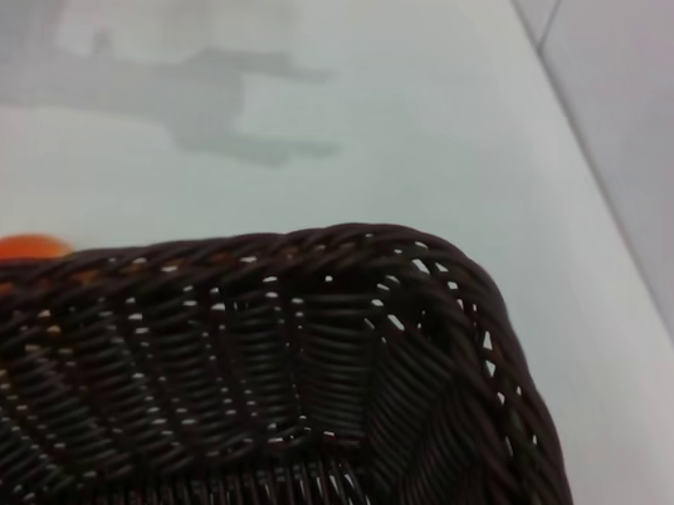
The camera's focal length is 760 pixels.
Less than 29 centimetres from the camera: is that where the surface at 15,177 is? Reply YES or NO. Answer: NO
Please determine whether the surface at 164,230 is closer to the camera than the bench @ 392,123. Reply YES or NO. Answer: YES
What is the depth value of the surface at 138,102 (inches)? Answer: 18.6 inches
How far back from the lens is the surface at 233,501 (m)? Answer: 0.314 metres
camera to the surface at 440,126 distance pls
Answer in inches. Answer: 18.7 inches
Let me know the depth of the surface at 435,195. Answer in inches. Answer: 17.2 inches
